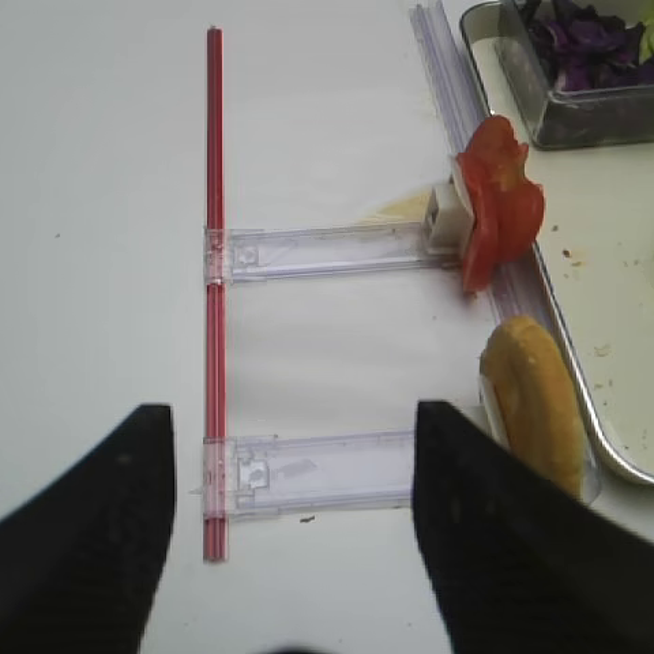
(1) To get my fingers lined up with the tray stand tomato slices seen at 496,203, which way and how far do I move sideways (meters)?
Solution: 0.114 to the right
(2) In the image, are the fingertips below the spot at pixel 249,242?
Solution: yes
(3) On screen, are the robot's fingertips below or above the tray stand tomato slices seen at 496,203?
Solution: below
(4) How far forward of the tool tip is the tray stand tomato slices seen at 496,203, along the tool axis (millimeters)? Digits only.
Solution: 254
